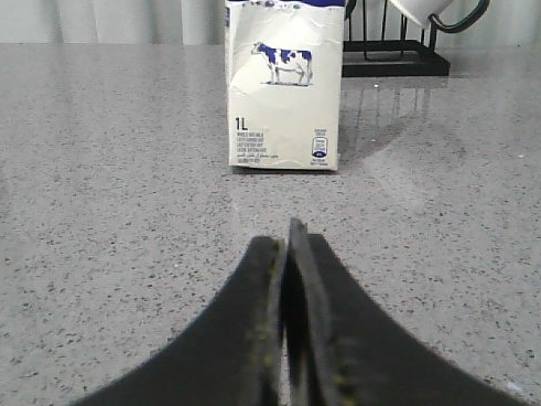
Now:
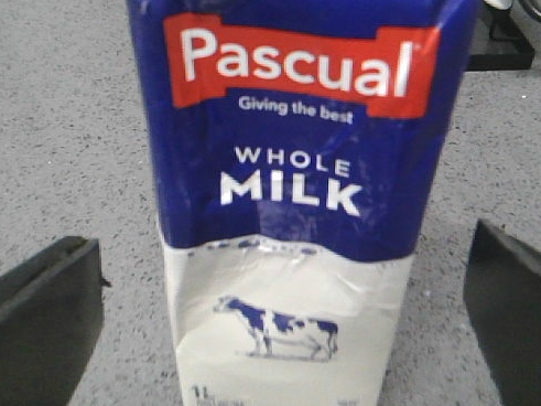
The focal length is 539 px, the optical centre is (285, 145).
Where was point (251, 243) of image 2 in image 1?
[270, 3]
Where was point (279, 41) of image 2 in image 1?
out of view
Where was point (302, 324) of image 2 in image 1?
[294, 55]
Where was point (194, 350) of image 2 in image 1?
[239, 84]
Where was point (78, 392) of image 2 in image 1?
[161, 166]
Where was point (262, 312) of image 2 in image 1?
[275, 50]
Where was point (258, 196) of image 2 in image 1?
out of view
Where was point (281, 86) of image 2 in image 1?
out of view
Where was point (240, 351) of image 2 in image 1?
[263, 81]
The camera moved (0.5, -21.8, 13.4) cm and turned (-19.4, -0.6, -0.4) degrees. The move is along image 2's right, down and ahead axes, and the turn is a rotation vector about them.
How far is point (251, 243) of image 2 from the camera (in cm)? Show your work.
Same point in image 1: (270, 3)
Lens distortion: small
With the camera's turn undone = (270, 3) rotated by (19.4, 0.6, 0.4) degrees = (276, -221)
Parallax in y = -221 - 243 = -464 px
Pixels from centre = -221 - 145 = -366 px
Depth = (focal length · move down - pixels from centre · move ahead) / parallax = (539 · (-21.8) - (-366) · 13.4) / (-464) = (-11750.2 - (-4904.4)) / (-464) = -6845.8 / (-464) = 14.8 cm
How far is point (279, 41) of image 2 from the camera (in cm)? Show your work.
Same point in image 1: out of view, so can't triangulate
Estimated depth ≈ 10.9 cm
